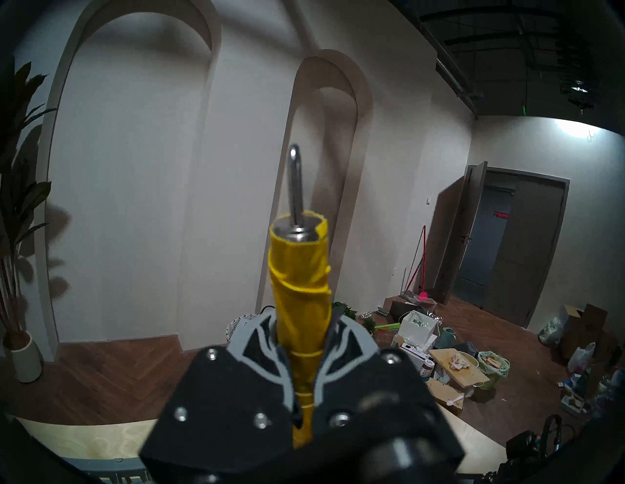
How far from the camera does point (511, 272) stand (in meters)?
3.10

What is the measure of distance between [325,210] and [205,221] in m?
1.08

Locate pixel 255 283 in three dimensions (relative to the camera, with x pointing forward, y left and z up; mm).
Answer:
(1665, 364, -304)

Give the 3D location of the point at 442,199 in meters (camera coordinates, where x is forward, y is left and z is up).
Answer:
(3.425, -2.035, 0.604)

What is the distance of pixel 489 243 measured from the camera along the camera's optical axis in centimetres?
487.5

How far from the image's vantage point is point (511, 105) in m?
3.57

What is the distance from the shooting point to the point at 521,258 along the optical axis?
299.2 cm

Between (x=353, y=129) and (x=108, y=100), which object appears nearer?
(x=108, y=100)

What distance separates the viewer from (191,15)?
44.03 inches

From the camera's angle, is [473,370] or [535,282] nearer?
[473,370]

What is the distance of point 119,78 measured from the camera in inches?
40.59

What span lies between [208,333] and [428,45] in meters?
3.38

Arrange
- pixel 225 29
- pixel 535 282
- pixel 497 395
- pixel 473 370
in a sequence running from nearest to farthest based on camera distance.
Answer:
pixel 225 29 < pixel 473 370 < pixel 497 395 < pixel 535 282

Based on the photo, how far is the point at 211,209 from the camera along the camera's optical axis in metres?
1.36

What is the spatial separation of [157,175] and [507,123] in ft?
15.23

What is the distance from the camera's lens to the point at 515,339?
2487 mm

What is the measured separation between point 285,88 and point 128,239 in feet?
4.34

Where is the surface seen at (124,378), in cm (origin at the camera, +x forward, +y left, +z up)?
(110.1, 99.6, -75.9)

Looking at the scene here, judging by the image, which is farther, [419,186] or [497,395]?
[419,186]

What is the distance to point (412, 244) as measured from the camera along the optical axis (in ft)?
10.50

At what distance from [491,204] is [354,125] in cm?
471.3

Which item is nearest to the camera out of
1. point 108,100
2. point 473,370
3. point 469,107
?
point 108,100

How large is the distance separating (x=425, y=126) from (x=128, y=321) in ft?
10.38
